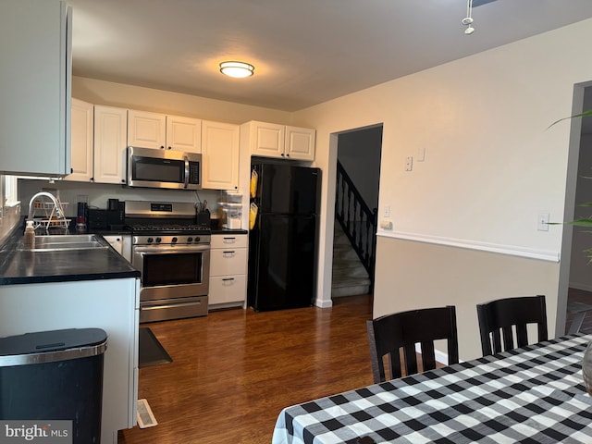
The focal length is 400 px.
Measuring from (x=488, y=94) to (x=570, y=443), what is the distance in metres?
2.65

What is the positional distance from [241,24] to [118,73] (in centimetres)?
190

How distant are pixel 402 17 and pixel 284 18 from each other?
2.44 ft

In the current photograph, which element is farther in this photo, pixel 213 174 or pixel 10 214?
pixel 213 174

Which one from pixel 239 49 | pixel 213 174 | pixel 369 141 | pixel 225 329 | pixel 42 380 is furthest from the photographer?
pixel 369 141

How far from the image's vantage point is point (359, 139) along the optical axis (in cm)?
678

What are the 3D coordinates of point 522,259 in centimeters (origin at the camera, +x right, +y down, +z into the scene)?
(155, 26, 274)

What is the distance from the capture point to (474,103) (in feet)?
10.1

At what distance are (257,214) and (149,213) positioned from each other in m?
1.24

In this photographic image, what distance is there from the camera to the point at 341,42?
9.62ft

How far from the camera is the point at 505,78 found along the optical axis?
9.43 ft

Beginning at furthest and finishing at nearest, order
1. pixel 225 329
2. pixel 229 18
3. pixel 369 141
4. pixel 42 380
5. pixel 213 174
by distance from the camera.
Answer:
pixel 369 141 → pixel 213 174 → pixel 225 329 → pixel 229 18 → pixel 42 380

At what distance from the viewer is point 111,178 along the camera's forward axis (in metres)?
4.14

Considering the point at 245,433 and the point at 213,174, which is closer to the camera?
the point at 245,433

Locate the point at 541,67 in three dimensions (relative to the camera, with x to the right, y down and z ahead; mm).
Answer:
(1632, -1024, 2664)

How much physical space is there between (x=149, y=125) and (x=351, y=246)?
10.7 feet

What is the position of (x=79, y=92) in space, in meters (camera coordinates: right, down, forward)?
(-2.28, -1.36, 4.21)

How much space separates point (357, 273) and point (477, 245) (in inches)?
113

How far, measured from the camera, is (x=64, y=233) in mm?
3545

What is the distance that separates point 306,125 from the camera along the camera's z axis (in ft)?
16.9

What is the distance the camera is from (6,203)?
2.87 m

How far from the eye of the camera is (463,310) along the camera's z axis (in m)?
3.11

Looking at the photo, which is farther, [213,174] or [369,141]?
[369,141]
